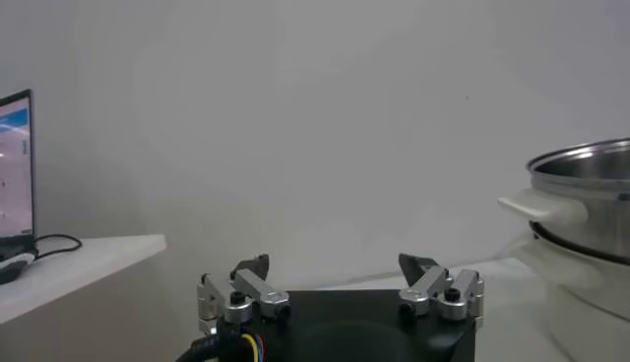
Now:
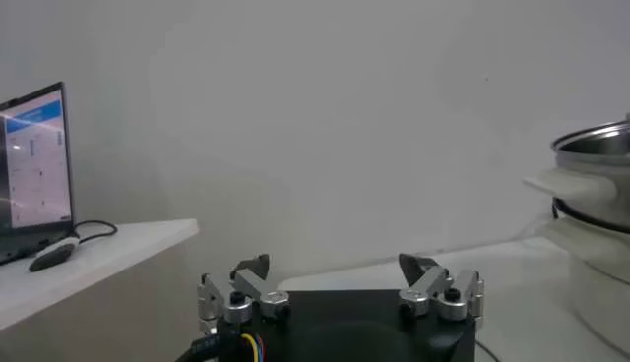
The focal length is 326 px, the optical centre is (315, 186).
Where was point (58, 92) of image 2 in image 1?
[26, 101]
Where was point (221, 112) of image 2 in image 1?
[200, 125]
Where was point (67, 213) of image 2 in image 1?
[28, 227]
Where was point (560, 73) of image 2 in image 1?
[537, 94]
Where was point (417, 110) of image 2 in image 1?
[398, 127]
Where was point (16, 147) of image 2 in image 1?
out of view
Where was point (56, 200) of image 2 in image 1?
[18, 212]
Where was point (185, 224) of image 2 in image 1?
[151, 240]
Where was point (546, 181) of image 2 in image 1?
[522, 202]
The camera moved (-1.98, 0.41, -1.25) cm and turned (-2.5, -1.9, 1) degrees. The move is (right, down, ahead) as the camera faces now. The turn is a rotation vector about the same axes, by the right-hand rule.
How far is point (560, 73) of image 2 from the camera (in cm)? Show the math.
Match in image 1: (537, 94)
Lens distortion: small
Corrected for the turn = (537, 94) rotated by (2.5, 1.9, -1) degrees = (555, 72)
Parallax in x = 555 - 560 = -5 px, too small to triangulate
Depth ≈ 58.6 cm
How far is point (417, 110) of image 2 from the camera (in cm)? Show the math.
Match in image 1: (398, 127)
Lens distortion: small
Corrected for the turn = (398, 127) rotated by (2.5, 1.9, -1) degrees = (409, 110)
Parallax in x = 409 - 417 = -8 px, too small to triangulate
Depth ≈ 62.8 cm
